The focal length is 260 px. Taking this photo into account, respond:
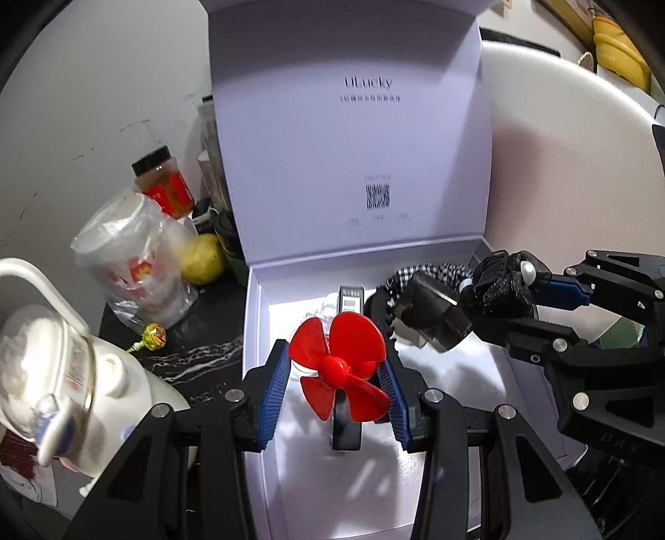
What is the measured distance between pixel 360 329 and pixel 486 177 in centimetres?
19.3

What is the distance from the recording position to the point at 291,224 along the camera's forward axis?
0.193m

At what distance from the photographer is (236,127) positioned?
148mm

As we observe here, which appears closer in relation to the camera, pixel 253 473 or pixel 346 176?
pixel 253 473

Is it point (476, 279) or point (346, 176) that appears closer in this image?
point (476, 279)

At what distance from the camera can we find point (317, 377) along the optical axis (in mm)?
105

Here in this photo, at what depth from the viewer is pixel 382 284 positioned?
9.67 inches

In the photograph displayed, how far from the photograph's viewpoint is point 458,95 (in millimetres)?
146

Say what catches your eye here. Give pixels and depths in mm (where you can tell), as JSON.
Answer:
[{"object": "red fan", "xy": [339, 366], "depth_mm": 97}, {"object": "open box", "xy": [305, 477], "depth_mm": 145}, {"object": "white kettle", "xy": [62, 386]}]

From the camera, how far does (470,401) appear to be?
6.75 inches

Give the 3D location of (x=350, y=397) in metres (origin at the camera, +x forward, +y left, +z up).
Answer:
(0.095, -0.008, -0.047)

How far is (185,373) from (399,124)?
0.284 metres

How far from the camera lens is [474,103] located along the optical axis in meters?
0.149

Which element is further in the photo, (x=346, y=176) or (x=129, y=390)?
(x=346, y=176)

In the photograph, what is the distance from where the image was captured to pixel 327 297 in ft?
0.796

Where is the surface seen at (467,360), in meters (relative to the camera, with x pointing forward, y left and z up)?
(0.195, -0.121, -0.071)

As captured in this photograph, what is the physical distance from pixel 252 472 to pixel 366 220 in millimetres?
195

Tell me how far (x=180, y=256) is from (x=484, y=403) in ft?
1.067
